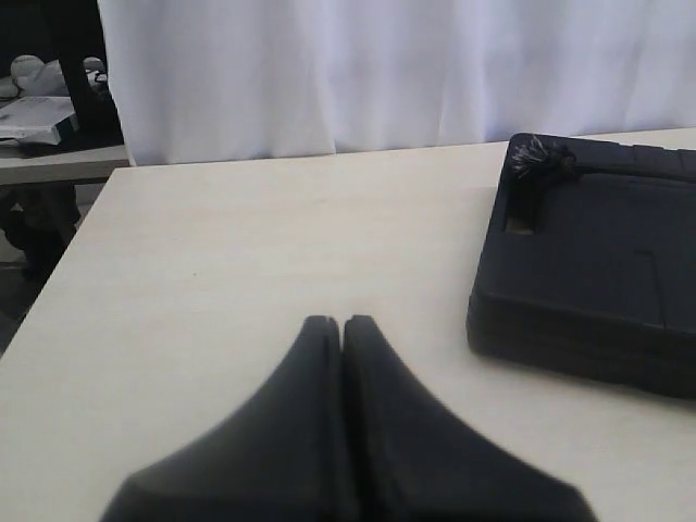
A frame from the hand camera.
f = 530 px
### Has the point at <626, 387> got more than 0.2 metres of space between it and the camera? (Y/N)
Y.

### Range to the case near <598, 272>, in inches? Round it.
Estimated at 14 inches.

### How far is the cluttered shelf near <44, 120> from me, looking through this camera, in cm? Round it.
Close to 80 centimetres.

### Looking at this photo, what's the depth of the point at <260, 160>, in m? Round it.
I'd say 0.66 metres.

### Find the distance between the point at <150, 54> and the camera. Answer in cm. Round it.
Close to 59 centimetres.

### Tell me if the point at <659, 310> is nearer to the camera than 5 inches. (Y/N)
N.

